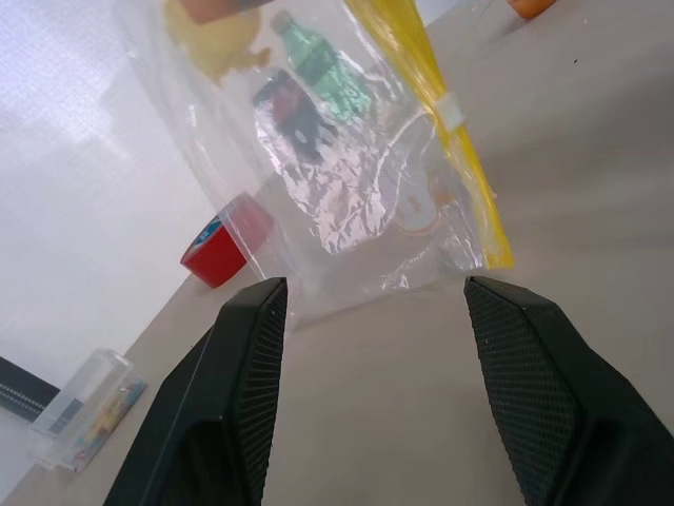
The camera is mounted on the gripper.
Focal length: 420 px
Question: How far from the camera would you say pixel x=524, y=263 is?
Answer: Looks like 14.6 centimeters.

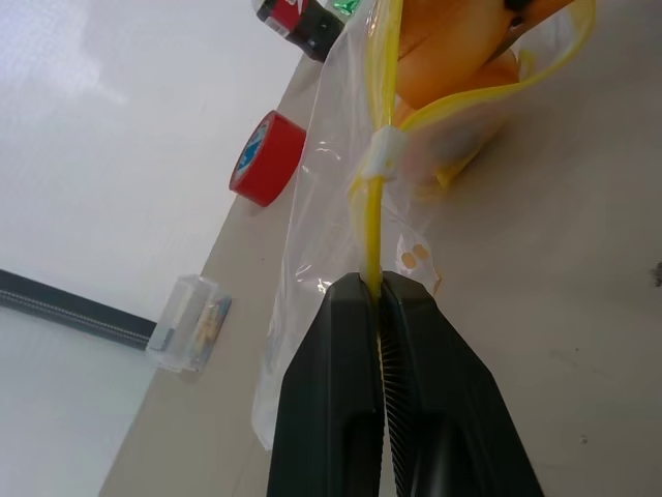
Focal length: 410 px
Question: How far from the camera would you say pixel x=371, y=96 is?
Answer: Looks like 9.6 centimeters.

